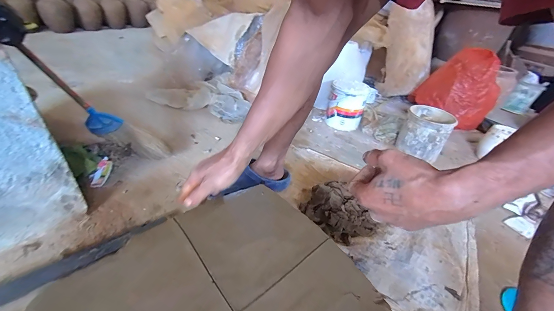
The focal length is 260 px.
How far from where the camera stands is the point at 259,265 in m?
0.410

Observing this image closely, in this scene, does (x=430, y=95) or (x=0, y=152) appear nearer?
(x=0, y=152)

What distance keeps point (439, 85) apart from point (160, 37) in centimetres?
188.7

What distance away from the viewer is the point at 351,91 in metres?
1.120

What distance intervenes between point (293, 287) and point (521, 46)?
2.648 meters

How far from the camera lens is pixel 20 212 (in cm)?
56.8

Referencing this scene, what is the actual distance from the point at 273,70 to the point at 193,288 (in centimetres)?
33.8

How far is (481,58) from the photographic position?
1144mm

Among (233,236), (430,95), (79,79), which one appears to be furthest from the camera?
(79,79)

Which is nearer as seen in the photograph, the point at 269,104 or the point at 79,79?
the point at 269,104

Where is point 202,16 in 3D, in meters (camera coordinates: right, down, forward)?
(-0.539, -1.012, 1.859)

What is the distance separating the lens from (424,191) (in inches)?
10.09

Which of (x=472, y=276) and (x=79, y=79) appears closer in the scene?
(x=472, y=276)

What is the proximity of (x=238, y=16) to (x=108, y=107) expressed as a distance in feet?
2.517

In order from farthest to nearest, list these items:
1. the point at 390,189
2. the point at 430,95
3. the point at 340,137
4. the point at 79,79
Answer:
the point at 79,79 → the point at 430,95 → the point at 340,137 → the point at 390,189

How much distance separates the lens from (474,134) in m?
1.241

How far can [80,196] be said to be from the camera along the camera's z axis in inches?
25.53

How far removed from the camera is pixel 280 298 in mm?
373

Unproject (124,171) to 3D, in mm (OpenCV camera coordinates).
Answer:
(-488, 52, 818)

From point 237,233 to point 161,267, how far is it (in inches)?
4.99

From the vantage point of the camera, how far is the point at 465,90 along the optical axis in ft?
3.900

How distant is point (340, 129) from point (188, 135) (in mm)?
686

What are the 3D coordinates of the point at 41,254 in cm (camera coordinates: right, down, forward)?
(-53.6, 22.6, 58.3)
